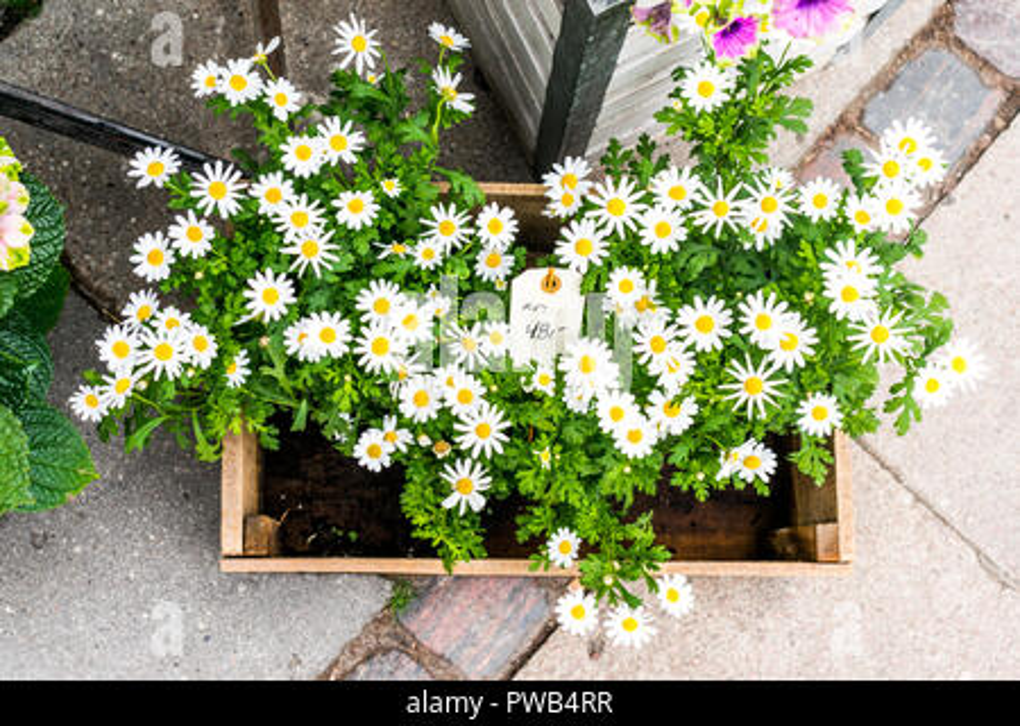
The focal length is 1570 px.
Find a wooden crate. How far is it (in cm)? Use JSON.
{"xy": [787, 543], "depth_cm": 117.7}
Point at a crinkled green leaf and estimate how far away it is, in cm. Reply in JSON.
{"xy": [55, 459], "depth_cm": 105.8}
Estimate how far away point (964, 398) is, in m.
1.333
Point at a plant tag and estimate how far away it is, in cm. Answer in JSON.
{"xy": [545, 314], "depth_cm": 102.4}
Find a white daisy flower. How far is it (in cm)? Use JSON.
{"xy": [753, 386], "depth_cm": 99.4}
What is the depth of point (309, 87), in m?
1.344
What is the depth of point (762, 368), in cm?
99.1
